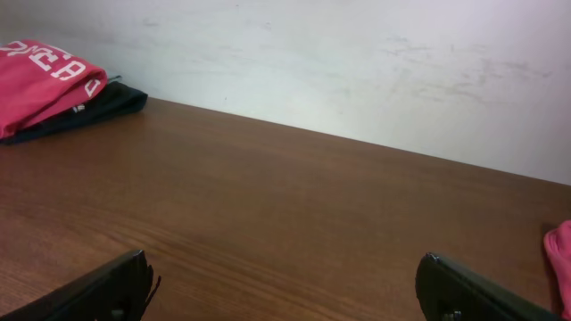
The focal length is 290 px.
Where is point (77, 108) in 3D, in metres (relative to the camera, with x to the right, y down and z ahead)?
(-0.385, -0.096, 0.537)

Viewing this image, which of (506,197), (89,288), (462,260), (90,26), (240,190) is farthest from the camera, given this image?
(90,26)

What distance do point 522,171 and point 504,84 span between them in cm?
17.9

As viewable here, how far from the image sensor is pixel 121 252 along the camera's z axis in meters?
0.303

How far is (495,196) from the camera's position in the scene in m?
0.467

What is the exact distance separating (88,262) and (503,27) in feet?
2.135

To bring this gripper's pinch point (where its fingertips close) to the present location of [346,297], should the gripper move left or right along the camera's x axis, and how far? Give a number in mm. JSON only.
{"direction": "right", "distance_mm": 62}

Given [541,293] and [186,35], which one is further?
[186,35]

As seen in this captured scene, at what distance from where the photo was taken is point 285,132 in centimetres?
61.4

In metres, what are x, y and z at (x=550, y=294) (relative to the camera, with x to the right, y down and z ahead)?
(0.285, 0.144, 0.306)

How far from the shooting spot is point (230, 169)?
466mm

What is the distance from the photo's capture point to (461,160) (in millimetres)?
570

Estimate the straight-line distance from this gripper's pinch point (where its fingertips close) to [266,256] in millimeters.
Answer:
235

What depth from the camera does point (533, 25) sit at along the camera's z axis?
0.443 m

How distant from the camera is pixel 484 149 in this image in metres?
0.548

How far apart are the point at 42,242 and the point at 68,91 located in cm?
32.9

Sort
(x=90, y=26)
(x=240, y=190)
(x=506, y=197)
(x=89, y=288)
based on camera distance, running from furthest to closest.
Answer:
1. (x=90, y=26)
2. (x=506, y=197)
3. (x=240, y=190)
4. (x=89, y=288)

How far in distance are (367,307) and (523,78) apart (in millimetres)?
470

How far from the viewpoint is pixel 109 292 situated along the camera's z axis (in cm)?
7.3

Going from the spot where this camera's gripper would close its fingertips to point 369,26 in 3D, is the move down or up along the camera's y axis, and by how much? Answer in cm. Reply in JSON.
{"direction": "up", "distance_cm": 27.1}

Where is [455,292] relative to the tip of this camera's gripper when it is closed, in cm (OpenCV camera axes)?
(4.5, 0.0, -2.0)

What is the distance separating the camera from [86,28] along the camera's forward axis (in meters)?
0.688

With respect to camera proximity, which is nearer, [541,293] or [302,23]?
[541,293]

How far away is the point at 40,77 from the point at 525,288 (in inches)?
30.42

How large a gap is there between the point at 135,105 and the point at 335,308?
22.66 inches

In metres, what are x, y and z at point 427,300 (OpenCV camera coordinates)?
(0.045, 0.044, 0.089)

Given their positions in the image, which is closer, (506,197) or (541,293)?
(541,293)
